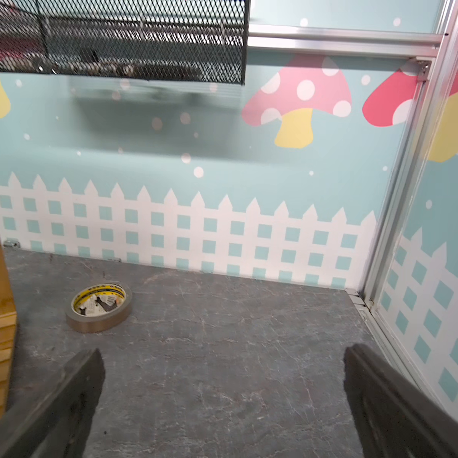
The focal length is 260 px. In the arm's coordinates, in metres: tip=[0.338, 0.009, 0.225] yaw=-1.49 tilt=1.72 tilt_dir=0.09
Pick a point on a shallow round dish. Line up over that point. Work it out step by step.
Shallow round dish: pixel (99, 308)
Where the gripper would land: below the picture
Offset right in the picture ~ -0.189 m
Offset up in the picture ~ 0.279 m
Picture right, in the arm's axes = (cos(yaw), sin(yaw)) = (cos(-1.49), sin(-1.49)) = (0.081, -0.997)
Picture up, in the arm's axes = (-sin(yaw), cos(yaw)) = (0.997, 0.081)
Move = offset right * picture right + offset up * picture up = -0.189 * (0.081, -0.997) + 0.279 * (0.997, 0.081) = (0.263, 0.211) m
Goal = tip + move = (0.338, 0.009) + (0.263, 0.211) = (0.601, 0.220) m
Length of the move = sqrt(0.263**2 + 0.211**2) = 0.337 m
Lined up before moving (within 0.02 m)? 0.337 >= 0.02, so no
